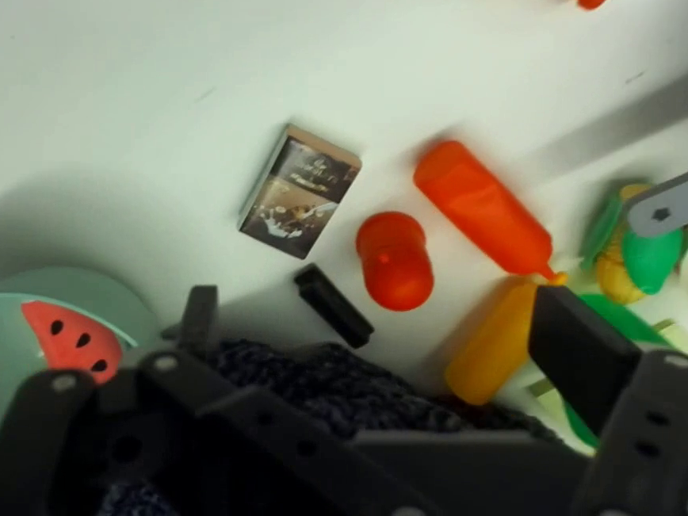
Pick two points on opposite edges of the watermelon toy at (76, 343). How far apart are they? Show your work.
Physical size ≈ 6.1 cm
Endpoints: (32, 329), (119, 358)
Size in pixels = √((119 − 32)² + (358 − 329)²) = 92 px
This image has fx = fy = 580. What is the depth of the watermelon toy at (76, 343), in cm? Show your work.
Distance = focal length × physical size ÷ size in pixels = 580 × 6.1 ÷ 92 = 38.5 cm
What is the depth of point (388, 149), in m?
0.356
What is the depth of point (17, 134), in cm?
37.0
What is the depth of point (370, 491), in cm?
7.4
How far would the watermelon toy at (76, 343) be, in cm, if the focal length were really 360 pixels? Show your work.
Distance = focal length × physical size ÷ size in pixels = 360 × 6.1 ÷ 92 = 23.9 cm
